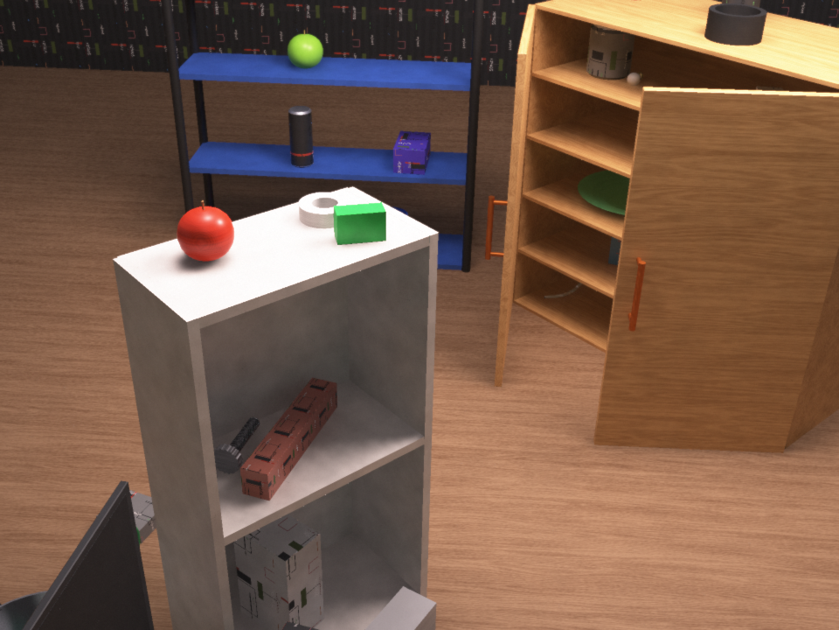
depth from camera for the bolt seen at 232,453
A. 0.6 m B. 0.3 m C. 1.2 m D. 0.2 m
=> C
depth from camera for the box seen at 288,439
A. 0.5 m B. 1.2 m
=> B
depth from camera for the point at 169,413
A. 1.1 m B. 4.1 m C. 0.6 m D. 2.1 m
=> A
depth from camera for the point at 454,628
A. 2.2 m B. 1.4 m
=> B
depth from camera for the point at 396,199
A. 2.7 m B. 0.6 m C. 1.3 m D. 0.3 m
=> A
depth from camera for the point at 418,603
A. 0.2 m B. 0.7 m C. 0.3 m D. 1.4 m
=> D
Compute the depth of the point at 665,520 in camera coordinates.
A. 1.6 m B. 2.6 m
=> A
